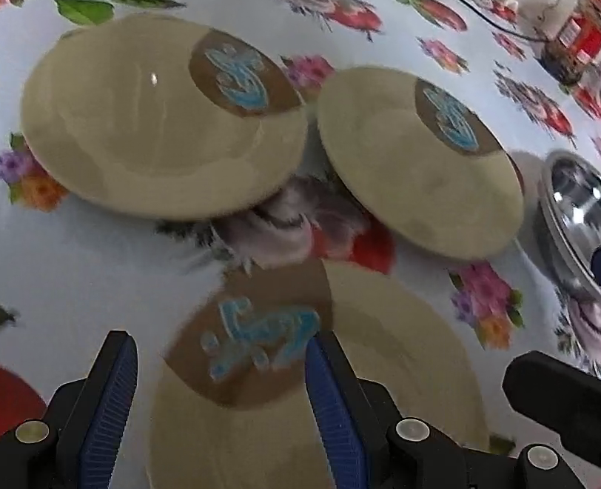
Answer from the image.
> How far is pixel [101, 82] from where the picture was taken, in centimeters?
21.5 centimeters
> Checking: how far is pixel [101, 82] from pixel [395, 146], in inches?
6.9 inches
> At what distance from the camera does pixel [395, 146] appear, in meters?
0.272 meters
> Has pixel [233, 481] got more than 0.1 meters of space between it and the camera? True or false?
true
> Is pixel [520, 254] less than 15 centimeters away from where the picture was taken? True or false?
false
